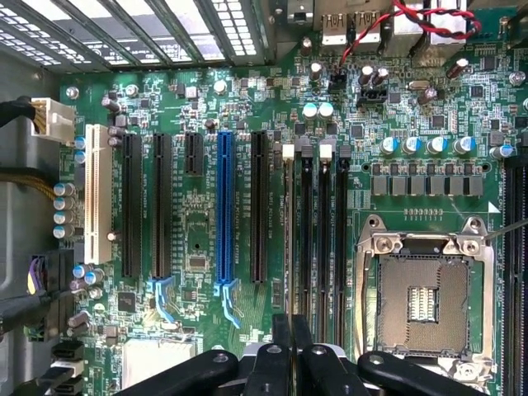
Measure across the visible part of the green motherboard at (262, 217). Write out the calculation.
Actual size ~ 23.7 cm
Opposite edges: (112, 218), (503, 217)
Size in the image = sqrt((503 - 112)**2 + (218 - 217)**2) = 391 px
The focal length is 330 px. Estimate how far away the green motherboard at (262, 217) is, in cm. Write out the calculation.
Depth = focal length * actual size / size in the image = 330 * 23.7 / 391 = 20.0 cm
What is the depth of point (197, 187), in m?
0.206
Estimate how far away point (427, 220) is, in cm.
18.8
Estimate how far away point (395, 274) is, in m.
0.189
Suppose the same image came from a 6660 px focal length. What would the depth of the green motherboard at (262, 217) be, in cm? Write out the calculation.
Depth = focal length * actual size / size in the image = 6660 * 23.7 / 391 = 403.7 cm
